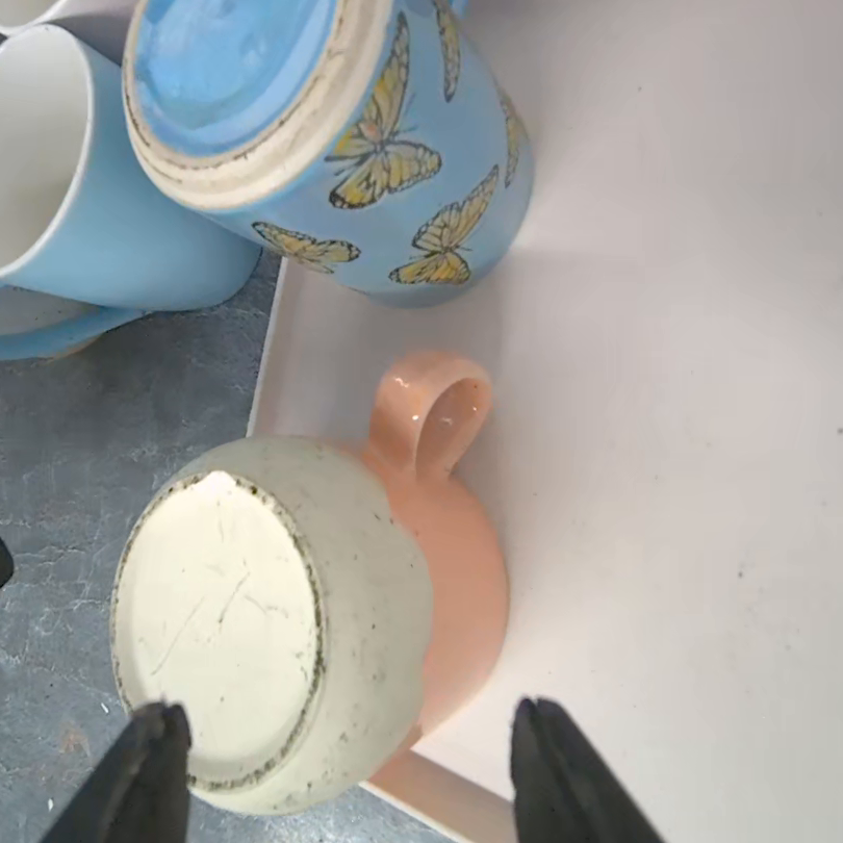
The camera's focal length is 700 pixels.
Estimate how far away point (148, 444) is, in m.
0.323
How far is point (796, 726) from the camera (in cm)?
18.2
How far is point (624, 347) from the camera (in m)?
0.219
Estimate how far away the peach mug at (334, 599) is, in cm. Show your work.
Actual size: about 8.3 cm
Edge pixels: (257, 437), (406, 748)
Apparent size = sqrt((406 - 257)^2 + (748 - 437)^2) = 345 px
Distance from the camera = focal length * actual size / apparent size = 700 * 8.3 / 345 = 16.8 cm
